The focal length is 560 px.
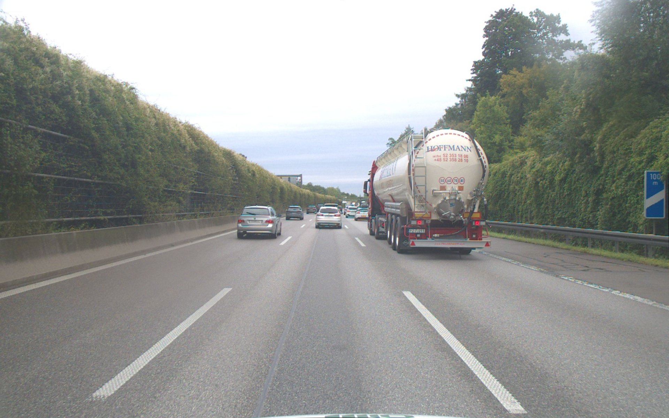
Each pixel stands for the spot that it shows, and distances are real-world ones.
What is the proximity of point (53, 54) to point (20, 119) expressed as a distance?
2.09m

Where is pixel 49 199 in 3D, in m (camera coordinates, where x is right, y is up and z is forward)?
(-6.88, 0.15, 13.34)

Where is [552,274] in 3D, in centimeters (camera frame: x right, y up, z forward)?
(486, -151, 1289)

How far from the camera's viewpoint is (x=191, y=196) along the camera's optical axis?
28.4m

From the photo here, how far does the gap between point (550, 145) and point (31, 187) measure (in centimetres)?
2037

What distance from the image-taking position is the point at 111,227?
51.7 ft

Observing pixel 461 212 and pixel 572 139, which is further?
pixel 572 139

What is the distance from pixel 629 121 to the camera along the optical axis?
820 inches

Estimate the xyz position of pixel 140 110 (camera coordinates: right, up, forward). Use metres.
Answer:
(-6.73, 3.05, 18.98)

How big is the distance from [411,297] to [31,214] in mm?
7953

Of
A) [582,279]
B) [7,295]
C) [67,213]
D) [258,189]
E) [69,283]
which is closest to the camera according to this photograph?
[7,295]

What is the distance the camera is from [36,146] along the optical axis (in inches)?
472

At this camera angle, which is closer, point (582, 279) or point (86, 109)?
point (582, 279)

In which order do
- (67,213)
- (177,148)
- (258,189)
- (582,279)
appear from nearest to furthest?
(582,279) < (67,213) < (177,148) < (258,189)

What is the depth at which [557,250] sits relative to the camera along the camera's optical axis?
20.1 m

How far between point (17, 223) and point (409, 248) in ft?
34.8

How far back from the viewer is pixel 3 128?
11729 millimetres

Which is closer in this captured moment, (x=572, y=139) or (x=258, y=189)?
(x=572, y=139)

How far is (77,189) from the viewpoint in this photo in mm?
14745

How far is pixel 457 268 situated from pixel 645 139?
10393 mm

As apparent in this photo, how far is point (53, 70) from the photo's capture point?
13.0m

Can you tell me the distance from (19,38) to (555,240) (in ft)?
67.8

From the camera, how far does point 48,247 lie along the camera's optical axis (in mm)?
11870
